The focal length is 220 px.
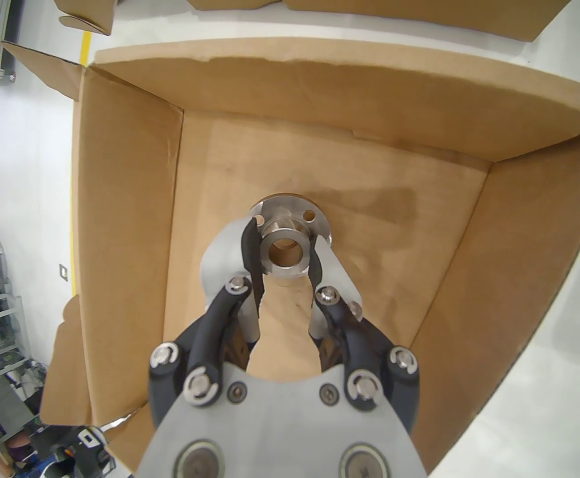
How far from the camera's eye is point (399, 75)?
5.9cm

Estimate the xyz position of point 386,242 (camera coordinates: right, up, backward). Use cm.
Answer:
(6.0, 0.0, -12.5)

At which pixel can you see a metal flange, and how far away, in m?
[283,219], 0.124 m

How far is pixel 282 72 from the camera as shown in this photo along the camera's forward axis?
7.6 centimetres

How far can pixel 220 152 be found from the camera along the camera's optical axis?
0.507ft

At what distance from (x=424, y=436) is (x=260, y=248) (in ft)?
0.381

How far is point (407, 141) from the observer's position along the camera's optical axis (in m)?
0.109

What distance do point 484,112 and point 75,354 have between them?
0.424 m

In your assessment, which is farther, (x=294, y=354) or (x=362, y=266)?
(x=294, y=354)

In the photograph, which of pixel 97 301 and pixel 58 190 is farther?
pixel 58 190

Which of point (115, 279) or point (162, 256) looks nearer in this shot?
point (115, 279)

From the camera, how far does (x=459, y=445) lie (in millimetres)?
131

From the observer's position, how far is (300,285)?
150 mm

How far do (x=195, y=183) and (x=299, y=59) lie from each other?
127 millimetres

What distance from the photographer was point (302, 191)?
0.137 metres

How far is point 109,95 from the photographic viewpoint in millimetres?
122

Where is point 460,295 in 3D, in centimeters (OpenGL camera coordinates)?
(8.4, -2.5, -9.8)

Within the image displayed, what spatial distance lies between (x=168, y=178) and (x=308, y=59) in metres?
0.144
